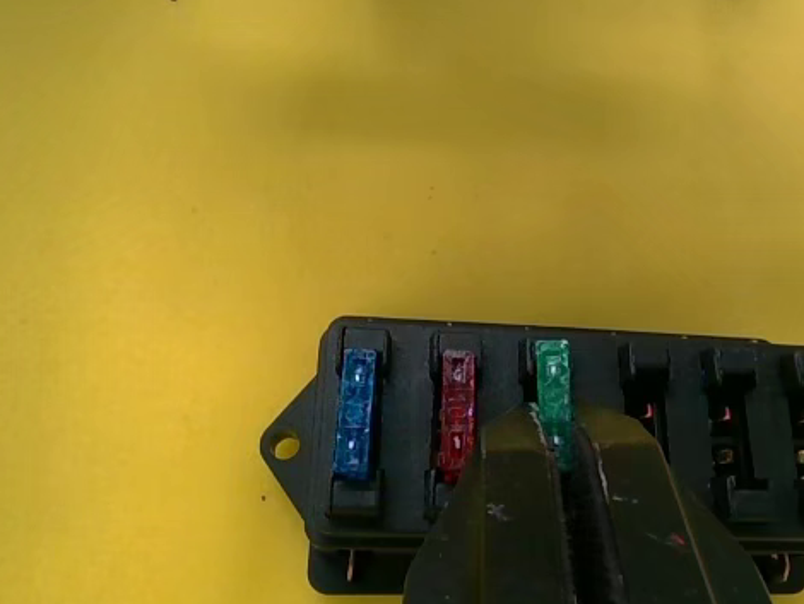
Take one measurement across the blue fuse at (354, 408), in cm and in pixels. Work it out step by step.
True size ≈ 2.1 cm
Edges: (350, 479), (359, 350)
Apparent size = √((359 − 350)² + (479 − 350)²) = 129 px
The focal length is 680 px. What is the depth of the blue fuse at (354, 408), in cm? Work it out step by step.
Distance = focal length × true size ÷ apparent size = 680 × 2.1 ÷ 129 = 11.1 cm
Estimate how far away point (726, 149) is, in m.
0.160
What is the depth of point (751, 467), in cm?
11.9
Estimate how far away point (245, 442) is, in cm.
12.2
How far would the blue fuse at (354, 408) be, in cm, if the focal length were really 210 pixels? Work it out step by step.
Distance = focal length × true size ÷ apparent size = 210 × 2.1 ÷ 129 = 3.4 cm
